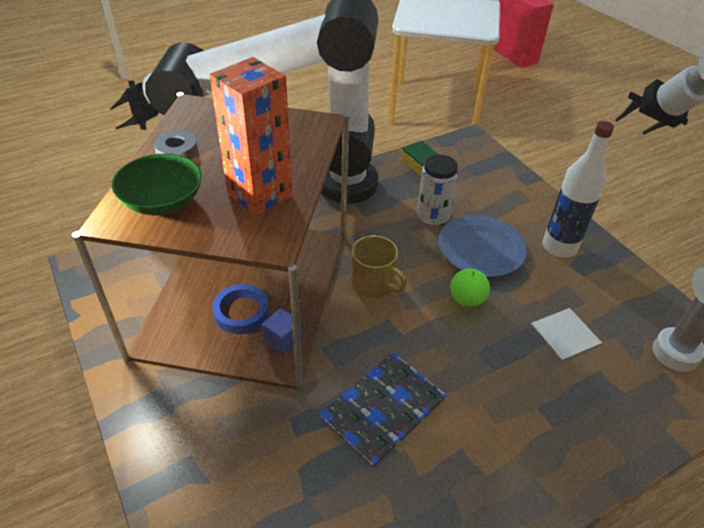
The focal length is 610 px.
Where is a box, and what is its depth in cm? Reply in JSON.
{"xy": [253, 133], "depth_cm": 80.6}
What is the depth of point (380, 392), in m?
1.034
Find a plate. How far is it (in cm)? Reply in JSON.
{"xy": [482, 245], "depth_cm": 130.6}
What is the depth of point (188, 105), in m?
1.105
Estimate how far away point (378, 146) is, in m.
2.708
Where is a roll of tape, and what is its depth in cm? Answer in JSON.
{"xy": [177, 140], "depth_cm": 100.9}
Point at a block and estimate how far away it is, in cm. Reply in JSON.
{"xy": [279, 331], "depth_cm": 105.8}
